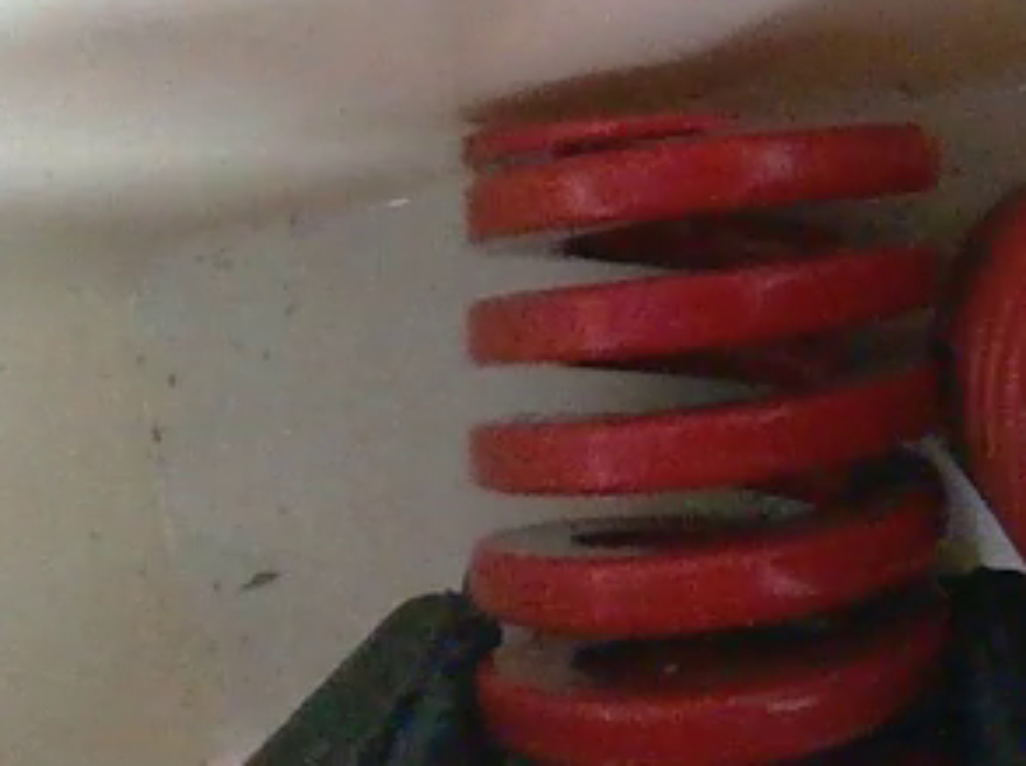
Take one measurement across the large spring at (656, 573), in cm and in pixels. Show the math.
Actual size ≈ 2.7 cm
Opposite edges: (470, 579), (932, 566)
Apparent size = √((932 − 470)² + (579 − 566)²) = 462 px
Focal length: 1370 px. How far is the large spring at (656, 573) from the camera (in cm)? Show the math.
Depth = focal length × actual size ÷ apparent size = 1370 × 2.7 ÷ 462 = 8.0 cm
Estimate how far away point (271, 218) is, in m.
0.10
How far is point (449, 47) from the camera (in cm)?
6.6
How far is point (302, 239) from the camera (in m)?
0.10
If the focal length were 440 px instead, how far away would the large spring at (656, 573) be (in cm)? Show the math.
Depth = focal length × actual size ÷ apparent size = 440 × 2.7 ÷ 462 = 2.6 cm
